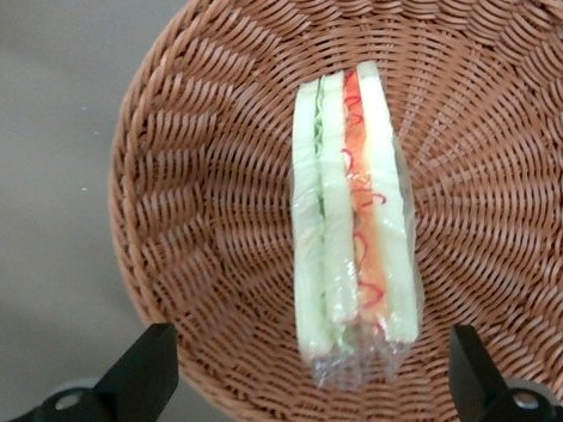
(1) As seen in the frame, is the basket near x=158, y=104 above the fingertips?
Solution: Yes.
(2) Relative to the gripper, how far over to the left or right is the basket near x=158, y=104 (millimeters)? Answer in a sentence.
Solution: The arm's lateral step to align the jaws with the basket near x=158, y=104 is 90 mm left.
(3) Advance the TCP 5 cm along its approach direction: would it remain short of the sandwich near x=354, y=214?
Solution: No.
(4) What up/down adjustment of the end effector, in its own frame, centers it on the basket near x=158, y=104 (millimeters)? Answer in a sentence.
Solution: The TCP, moving up or down in the gripper frame to center on the basket near x=158, y=104, needs to go 79 mm up.
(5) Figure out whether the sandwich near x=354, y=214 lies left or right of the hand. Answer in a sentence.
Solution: With the gripper as reference, the sandwich near x=354, y=214 sits to the right.
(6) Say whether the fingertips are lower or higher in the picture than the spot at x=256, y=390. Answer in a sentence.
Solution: The fingertips are higher in the picture.
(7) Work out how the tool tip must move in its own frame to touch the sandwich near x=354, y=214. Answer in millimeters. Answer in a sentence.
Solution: Using the gripper's own axes, the move from the fingertips to the sandwich near x=354, y=214 is 14 mm right, 33 mm up and 39 mm forward.
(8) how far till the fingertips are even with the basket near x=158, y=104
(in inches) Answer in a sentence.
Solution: Projected onto the approach axis, the distance from the fingertips to the basket near x=158, y=104 comes to 3.8 in.
